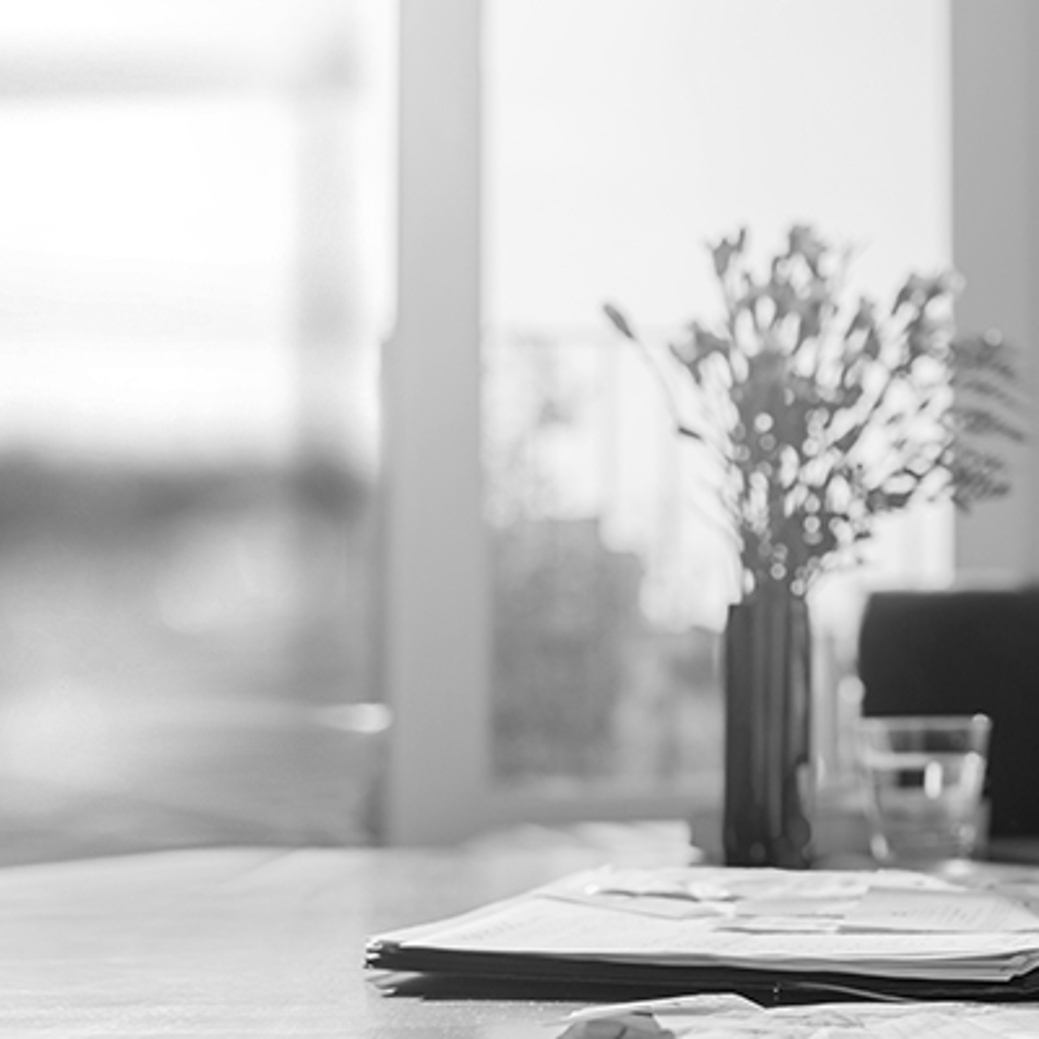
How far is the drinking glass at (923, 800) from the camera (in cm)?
164.1
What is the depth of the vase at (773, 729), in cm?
165.3
